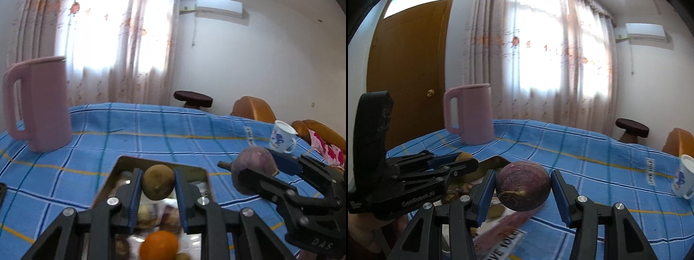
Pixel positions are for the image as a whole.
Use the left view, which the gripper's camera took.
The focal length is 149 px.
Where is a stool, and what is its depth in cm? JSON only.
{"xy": [193, 97], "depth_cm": 207.0}
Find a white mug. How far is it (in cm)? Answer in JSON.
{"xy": [282, 140], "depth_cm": 39.0}
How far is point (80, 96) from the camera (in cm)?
102.6
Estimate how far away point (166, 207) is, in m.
0.17
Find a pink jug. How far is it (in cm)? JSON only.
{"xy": [39, 103], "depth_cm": 23.6}
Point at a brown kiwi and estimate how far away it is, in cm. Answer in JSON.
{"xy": [158, 185], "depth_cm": 10.4}
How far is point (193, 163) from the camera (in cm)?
32.0
